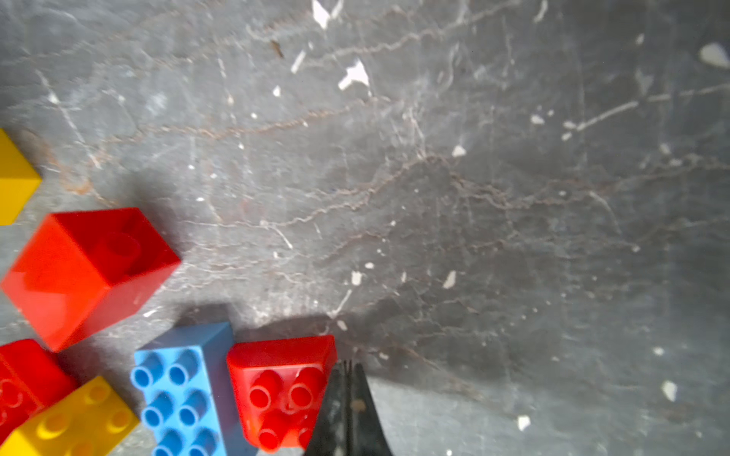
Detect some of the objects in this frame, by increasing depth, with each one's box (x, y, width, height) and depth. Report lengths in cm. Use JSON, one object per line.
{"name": "red toy brick", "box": [1, 208, 180, 144], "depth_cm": 8.8}
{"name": "red toy brick", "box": [227, 336, 110, 117], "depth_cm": 9.8}
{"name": "blue toy brick", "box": [130, 323, 127, 133], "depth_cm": 10.3}
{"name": "yellow toy brick", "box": [0, 377, 139, 79], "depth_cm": 11.9}

